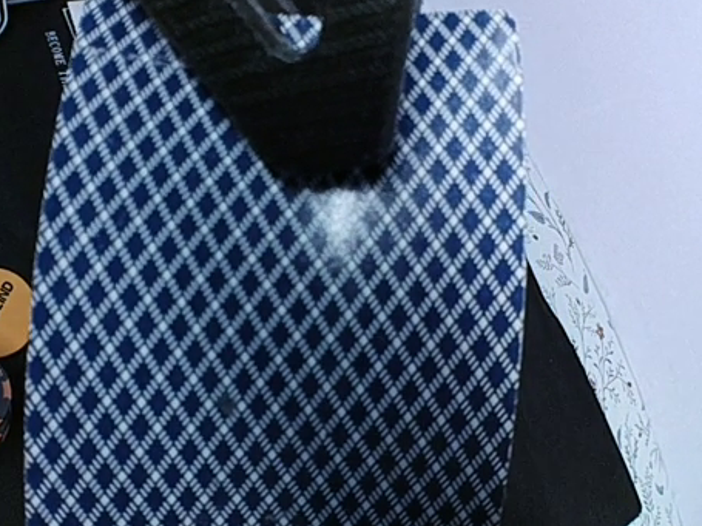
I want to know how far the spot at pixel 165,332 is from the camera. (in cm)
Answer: I'd estimate 5.8 centimetres.
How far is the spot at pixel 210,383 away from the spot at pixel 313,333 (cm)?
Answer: Roughly 1.4 centimetres in a straight line.
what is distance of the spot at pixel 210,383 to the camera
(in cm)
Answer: 5.9 centimetres, roughly.
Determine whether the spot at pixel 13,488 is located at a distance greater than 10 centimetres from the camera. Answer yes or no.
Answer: Yes.
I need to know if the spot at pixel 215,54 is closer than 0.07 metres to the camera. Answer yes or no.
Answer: Yes.
